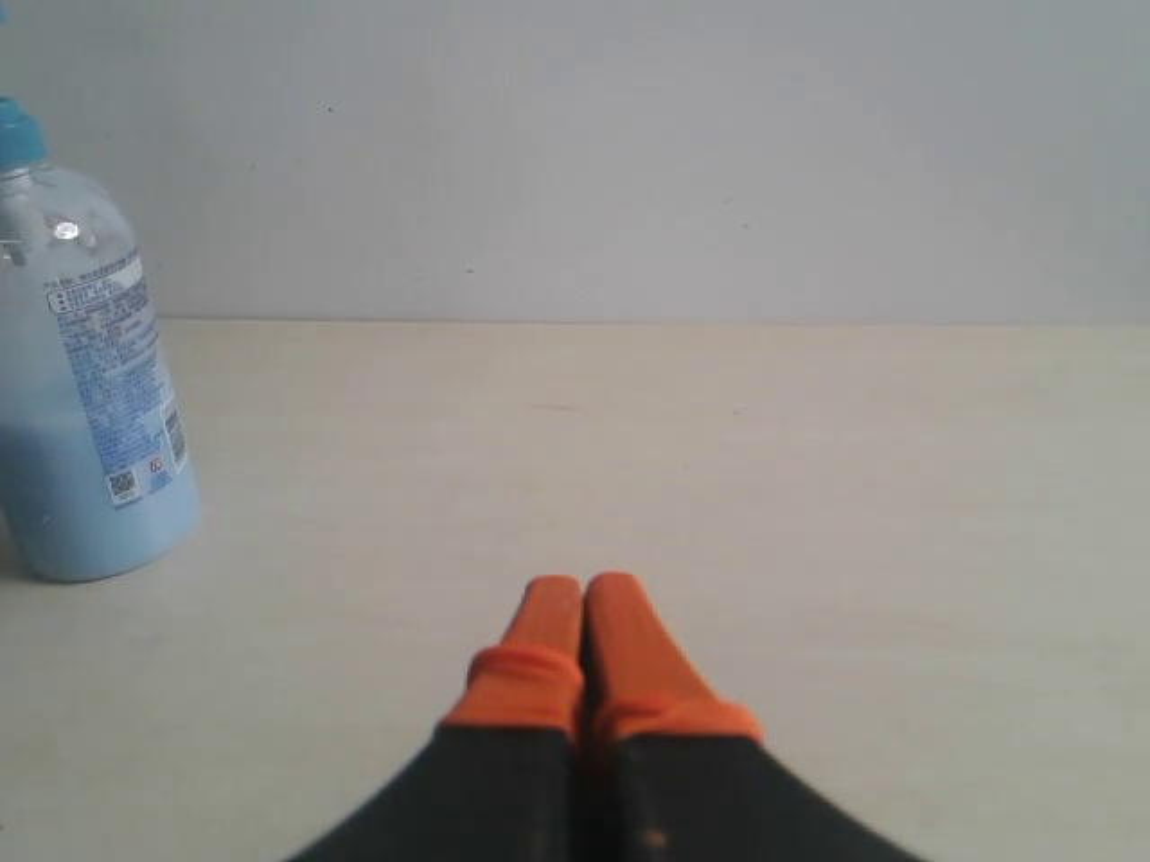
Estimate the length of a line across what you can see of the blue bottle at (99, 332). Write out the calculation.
Physical size ≈ 18.6 cm
Edges: (99, 185), (99, 579)
Size in pixels = 579 − 185 = 394 px
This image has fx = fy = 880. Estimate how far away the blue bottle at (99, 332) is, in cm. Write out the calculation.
Depth = focal length × physical size / size in pixels = 880 × 18.6 / 394 = 41.5 cm
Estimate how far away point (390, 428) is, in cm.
55.8
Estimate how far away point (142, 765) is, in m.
0.339
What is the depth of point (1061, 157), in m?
0.617
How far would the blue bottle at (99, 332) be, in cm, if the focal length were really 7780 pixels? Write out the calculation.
Depth = focal length × physical size / size in pixels = 7780 × 18.6 / 394 = 367.3 cm
